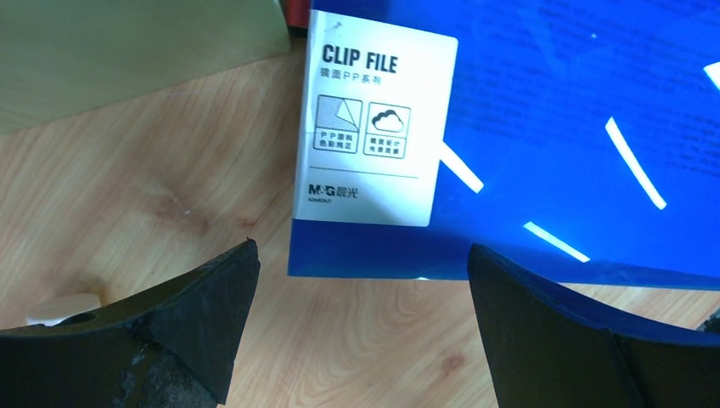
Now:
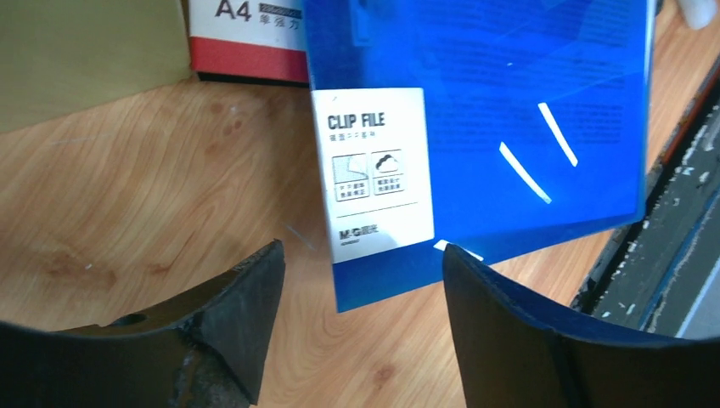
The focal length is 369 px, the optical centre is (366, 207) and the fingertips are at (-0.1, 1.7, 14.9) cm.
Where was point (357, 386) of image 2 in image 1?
[422, 368]
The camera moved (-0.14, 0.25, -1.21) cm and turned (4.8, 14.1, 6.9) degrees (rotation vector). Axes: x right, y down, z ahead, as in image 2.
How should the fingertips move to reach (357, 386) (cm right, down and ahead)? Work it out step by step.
Match in image 1: (422, 368)
Lens distortion: small
Corrected for the turn = (422, 368) rotated by (-4.8, -14.1, -6.9) degrees = (353, 401)
Parallax in y = 401 - 386 = 15 px
Pixels from centre = 401 - 207 = 194 px
Depth = (focal length * move down - pixels from centre * move ahead) / parallax = (369 * 0.25 - 194 * (-1.21)) / 15 = (92.25 - (-234.74)) / 15 = 326.99 / 15 = 21.8 cm
Right of the camera = (x - centre x) * depth / focal length = (357 - 366) * 21.8 / 369 = -0.5 cm
Down from the camera = (y - centre y) * depth / focal length = (386 - 207) * 21.8 / 369 = 10.6 cm
From the fingertips = (right, down, depth) - fingertips = (-0.5, 10.6, 21.8) - (-0.1, 1.7, 14.9) = (-0.4, 8.9, 6.9) cm
Between the fingers? no
